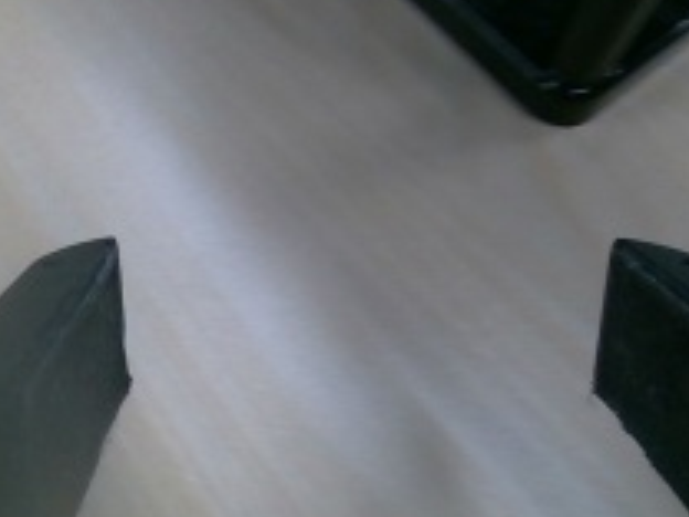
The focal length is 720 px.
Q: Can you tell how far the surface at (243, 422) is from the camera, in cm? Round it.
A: 16 cm.
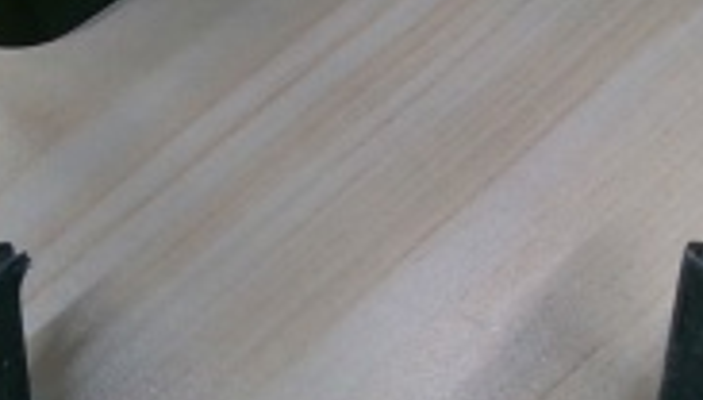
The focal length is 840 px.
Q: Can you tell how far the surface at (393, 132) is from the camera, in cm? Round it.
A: 13 cm.
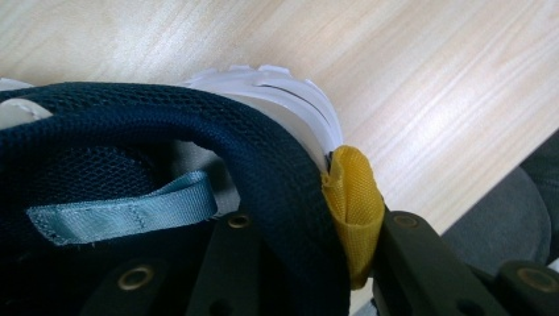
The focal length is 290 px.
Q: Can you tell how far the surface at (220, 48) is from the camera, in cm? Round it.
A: 15 cm.
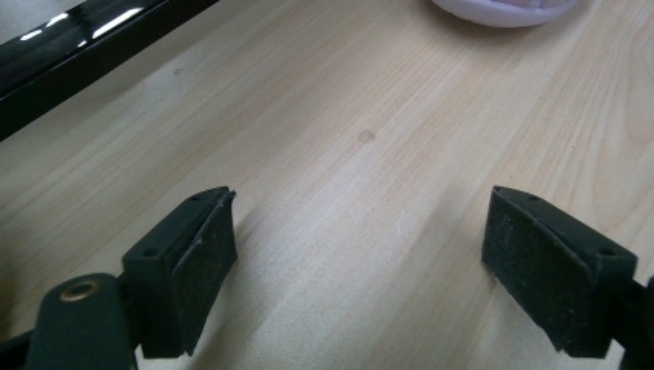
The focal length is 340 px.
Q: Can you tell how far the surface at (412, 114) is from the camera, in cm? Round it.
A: 13 cm.
